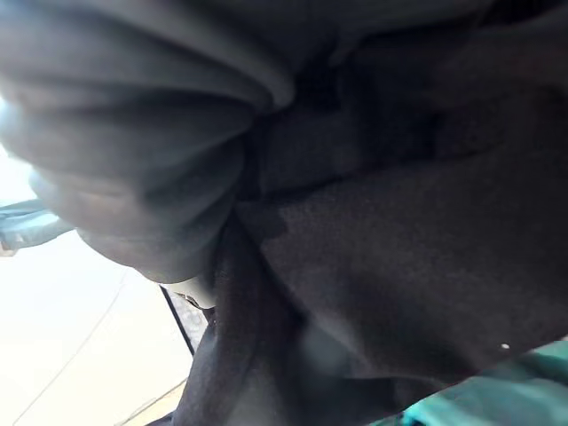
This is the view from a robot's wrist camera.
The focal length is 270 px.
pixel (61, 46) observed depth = 3.4 centimetres
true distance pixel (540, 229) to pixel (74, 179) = 9.9 centimetres
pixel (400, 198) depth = 6.8 centimetres
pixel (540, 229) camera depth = 6.2 centimetres
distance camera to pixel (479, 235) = 6.5 centimetres
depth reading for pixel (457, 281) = 6.7 centimetres
